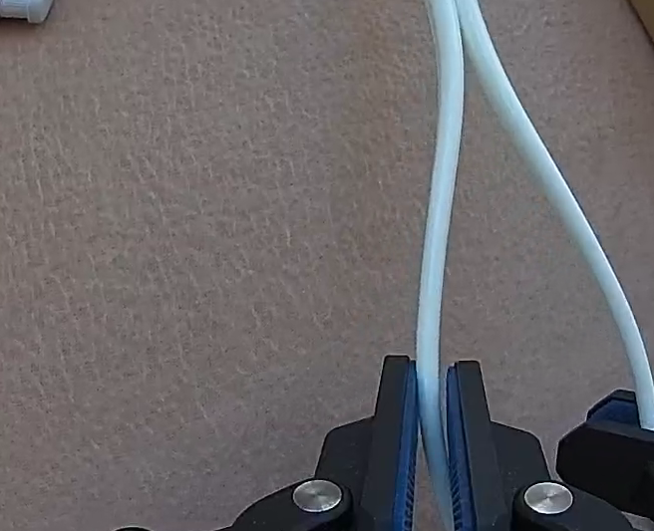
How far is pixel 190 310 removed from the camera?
0.469 ft

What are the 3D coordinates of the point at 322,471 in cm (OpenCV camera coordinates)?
(-0.1, 3.0, 8.7)

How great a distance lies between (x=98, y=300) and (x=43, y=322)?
15mm

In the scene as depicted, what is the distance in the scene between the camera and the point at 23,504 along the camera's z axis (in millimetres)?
120

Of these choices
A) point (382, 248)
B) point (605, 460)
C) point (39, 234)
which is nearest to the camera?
point (605, 460)

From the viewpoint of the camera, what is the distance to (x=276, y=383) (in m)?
0.144

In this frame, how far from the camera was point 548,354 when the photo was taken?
16.4 centimetres

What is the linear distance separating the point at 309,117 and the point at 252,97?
0.017m

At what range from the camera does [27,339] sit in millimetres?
131

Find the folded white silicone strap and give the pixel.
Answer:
(451, 94)

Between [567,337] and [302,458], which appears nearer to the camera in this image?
[302,458]

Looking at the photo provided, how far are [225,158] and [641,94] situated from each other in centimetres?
15.8

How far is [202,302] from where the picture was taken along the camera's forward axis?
14.4cm

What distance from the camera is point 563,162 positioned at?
184 millimetres

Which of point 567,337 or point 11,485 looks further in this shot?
point 567,337

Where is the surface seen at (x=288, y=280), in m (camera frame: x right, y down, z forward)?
(-0.009, 0.004, 0.151)

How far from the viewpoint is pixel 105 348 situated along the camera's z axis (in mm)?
135

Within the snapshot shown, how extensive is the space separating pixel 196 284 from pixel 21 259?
0.145 ft
